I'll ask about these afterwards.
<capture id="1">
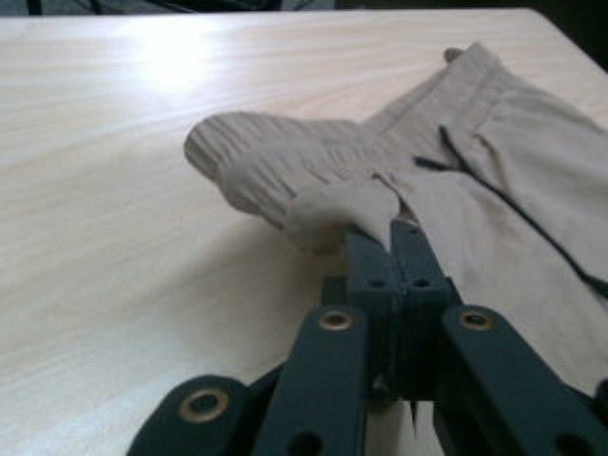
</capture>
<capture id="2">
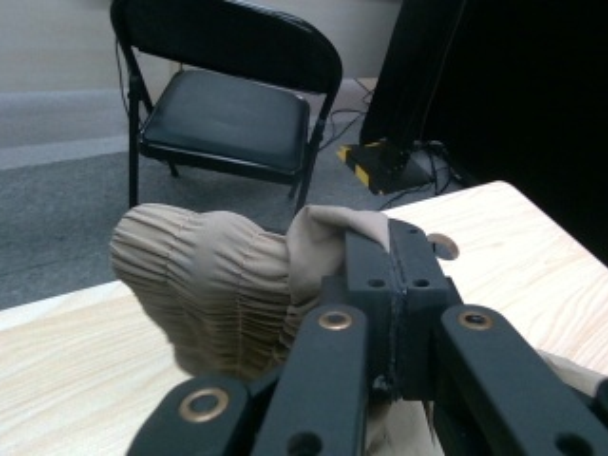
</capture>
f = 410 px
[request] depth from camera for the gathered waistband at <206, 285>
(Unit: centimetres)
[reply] 10.6
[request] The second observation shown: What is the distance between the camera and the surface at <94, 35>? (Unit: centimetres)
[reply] 124.9
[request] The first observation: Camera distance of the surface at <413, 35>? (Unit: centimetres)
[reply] 38.7
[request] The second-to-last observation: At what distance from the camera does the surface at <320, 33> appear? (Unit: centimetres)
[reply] 34.1
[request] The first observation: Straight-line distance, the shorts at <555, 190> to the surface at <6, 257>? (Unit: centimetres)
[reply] 32.5
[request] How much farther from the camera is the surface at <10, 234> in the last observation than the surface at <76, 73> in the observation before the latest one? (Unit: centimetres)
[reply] 95.2
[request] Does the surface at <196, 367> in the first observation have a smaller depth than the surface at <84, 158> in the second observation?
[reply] Yes.
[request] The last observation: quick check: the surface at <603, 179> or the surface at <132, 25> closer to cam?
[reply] surface at <132, 25>
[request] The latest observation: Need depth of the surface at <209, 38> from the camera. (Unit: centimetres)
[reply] 82.1
